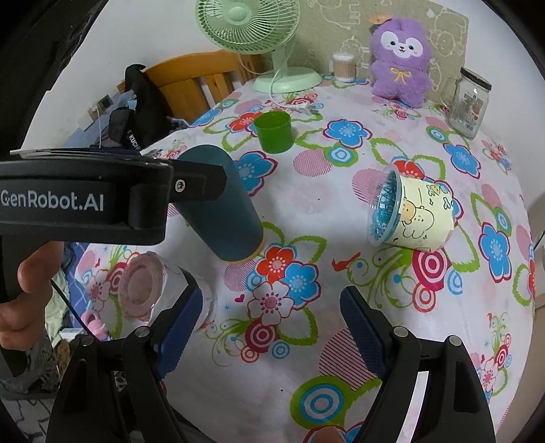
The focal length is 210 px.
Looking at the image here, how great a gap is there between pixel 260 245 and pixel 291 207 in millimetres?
56

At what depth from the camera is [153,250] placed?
0.796 feet

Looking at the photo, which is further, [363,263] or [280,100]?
[280,100]

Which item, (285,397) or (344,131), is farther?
(344,131)

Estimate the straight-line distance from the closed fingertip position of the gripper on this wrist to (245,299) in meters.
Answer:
0.072

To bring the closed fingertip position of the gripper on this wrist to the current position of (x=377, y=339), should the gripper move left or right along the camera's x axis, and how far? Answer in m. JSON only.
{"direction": "right", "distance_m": 0.042}

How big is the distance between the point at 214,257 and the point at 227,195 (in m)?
0.102

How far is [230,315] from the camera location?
0.610 feet

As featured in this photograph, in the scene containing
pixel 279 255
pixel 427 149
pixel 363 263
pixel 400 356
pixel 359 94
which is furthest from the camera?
pixel 359 94

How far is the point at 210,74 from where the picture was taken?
0.554m

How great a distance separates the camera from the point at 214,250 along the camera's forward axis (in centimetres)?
19.1

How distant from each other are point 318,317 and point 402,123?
1.156 ft

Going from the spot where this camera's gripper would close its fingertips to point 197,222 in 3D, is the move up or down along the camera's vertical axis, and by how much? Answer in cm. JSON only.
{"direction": "up", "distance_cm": 4.5}

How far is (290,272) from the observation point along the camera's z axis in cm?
19.8

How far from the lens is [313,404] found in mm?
132

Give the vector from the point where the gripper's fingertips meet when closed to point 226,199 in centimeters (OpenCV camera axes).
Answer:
(-3.2, -6.0, 1.0)

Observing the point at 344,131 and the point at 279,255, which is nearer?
the point at 279,255

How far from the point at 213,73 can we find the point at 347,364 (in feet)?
2.672

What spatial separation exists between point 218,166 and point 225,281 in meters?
0.134

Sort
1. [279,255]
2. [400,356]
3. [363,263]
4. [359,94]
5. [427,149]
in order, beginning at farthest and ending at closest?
1. [359,94]
2. [427,149]
3. [279,255]
4. [363,263]
5. [400,356]

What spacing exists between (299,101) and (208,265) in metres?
0.357

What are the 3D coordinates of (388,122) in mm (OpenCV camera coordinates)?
(207, -196, 290)

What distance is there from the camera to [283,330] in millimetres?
171

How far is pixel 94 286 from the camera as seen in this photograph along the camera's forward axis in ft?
0.757

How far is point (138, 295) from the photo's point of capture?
135mm

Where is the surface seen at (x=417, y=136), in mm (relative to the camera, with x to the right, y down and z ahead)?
(247, -163, 263)

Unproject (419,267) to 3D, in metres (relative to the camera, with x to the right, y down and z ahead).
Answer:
(0.149, 0.034, 0.171)
